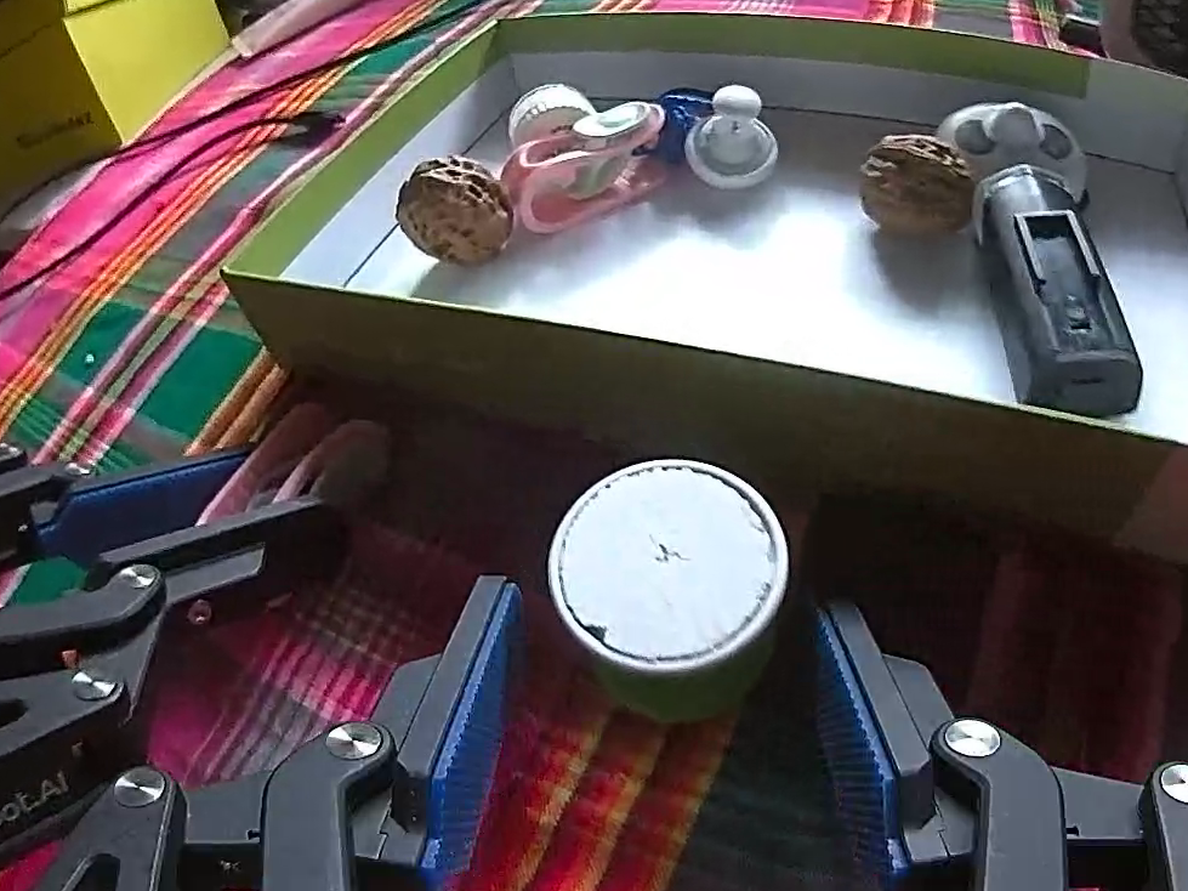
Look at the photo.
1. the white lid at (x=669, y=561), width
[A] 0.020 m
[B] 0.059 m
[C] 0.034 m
C
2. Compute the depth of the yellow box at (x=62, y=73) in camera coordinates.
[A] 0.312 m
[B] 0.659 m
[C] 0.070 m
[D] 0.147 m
A
